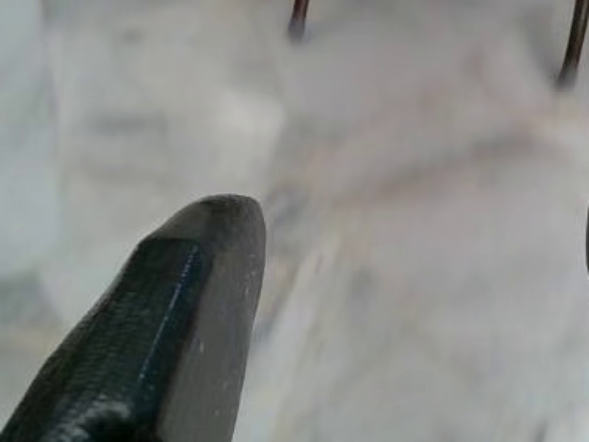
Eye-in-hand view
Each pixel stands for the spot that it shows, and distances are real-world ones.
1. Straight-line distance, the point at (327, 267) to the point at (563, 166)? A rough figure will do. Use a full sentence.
From the point at (327, 267) to the point at (563, 166) it is 34 centimetres.
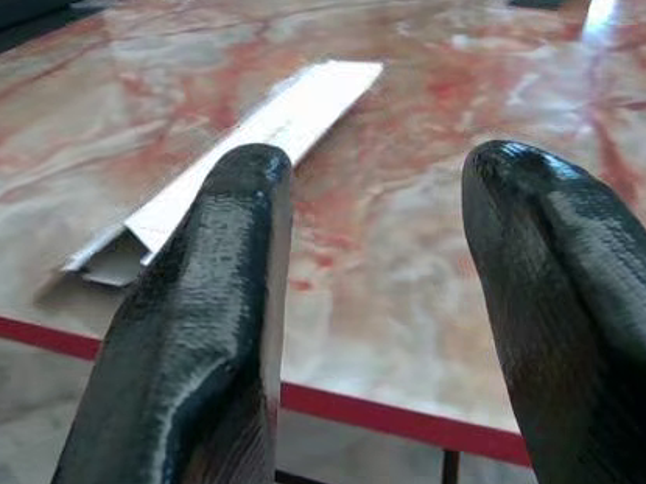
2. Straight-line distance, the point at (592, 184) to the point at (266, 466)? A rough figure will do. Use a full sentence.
From the point at (592, 184) to the point at (266, 466) it is 5 centimetres.
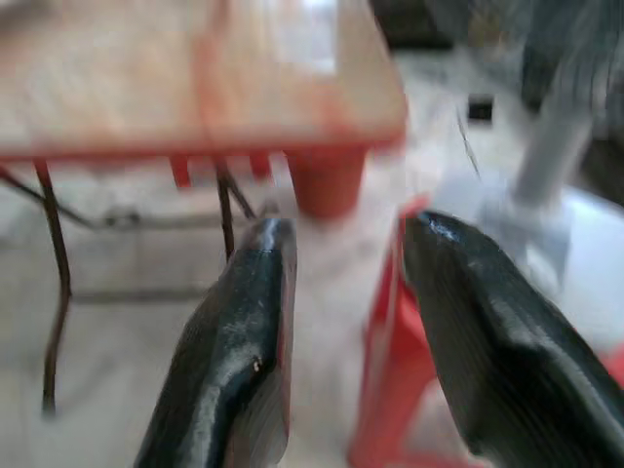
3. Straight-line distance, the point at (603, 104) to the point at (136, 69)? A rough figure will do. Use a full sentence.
From the point at (603, 104) to the point at (136, 69) it is 35 centimetres.
